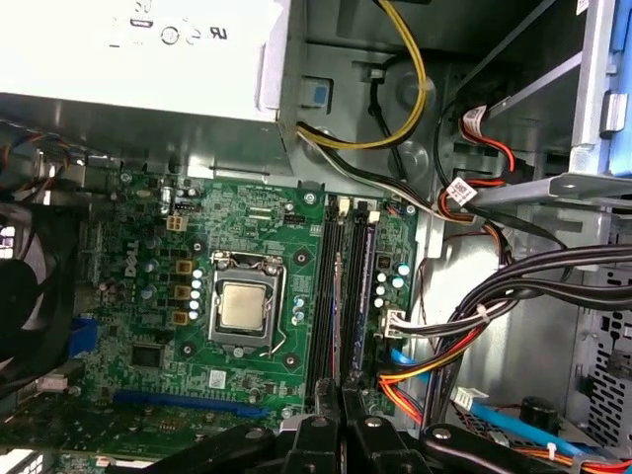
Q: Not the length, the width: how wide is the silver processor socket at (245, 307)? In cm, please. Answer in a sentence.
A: For the silver processor socket at (245, 307), the width is 5.1 cm.
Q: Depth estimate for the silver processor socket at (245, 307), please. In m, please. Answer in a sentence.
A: Along the camera's viewing axis, the silver processor socket at (245, 307) is 0.277 m out.
